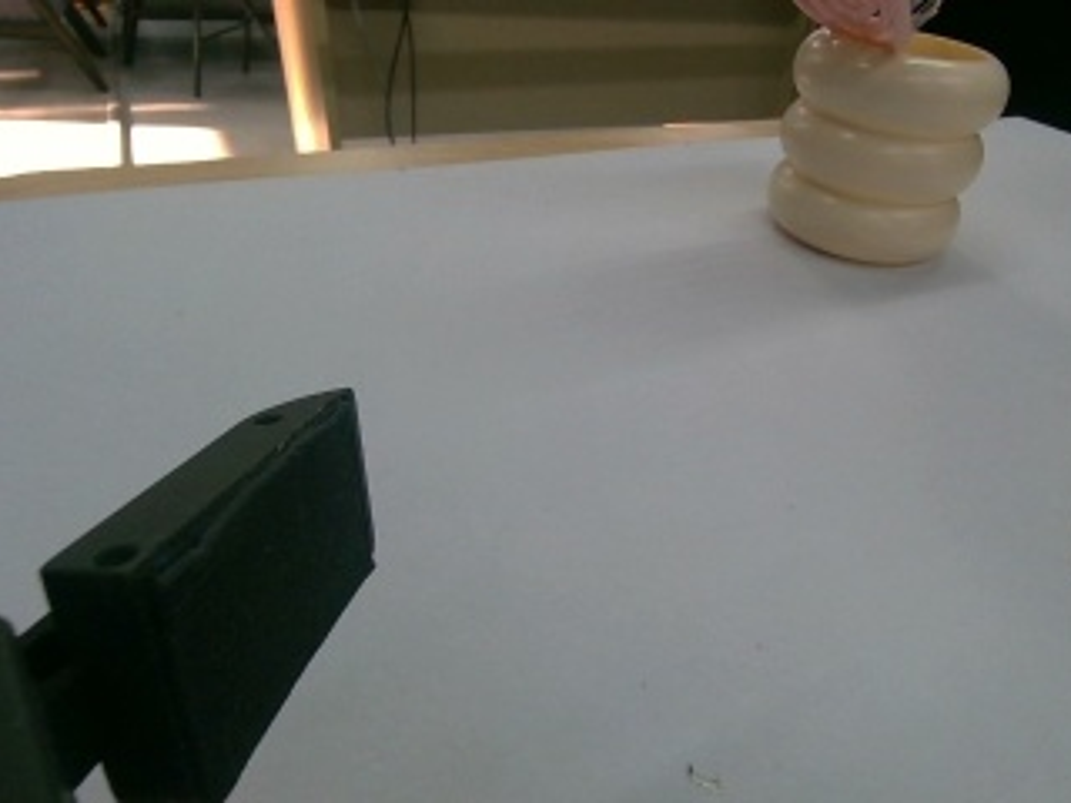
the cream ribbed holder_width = 10 cm
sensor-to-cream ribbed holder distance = 33 cm
